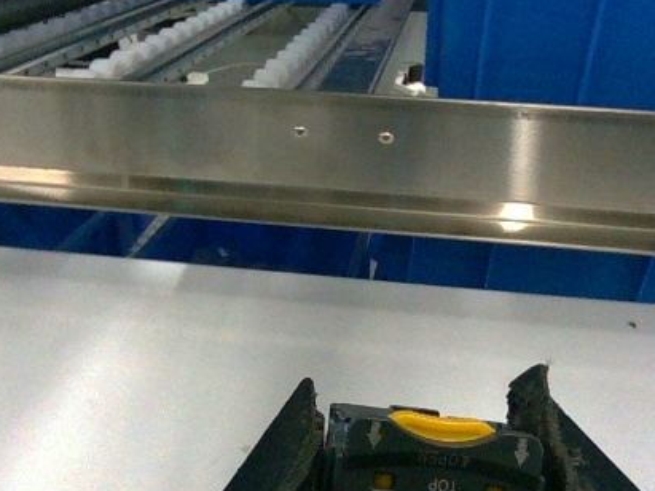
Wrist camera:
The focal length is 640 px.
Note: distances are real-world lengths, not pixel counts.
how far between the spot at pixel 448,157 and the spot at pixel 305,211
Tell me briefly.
Just about 0.109 m.
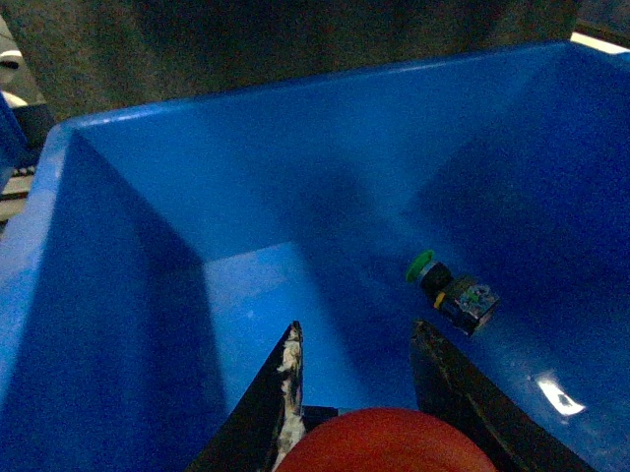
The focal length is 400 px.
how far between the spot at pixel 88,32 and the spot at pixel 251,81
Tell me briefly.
Just about 0.114 m.
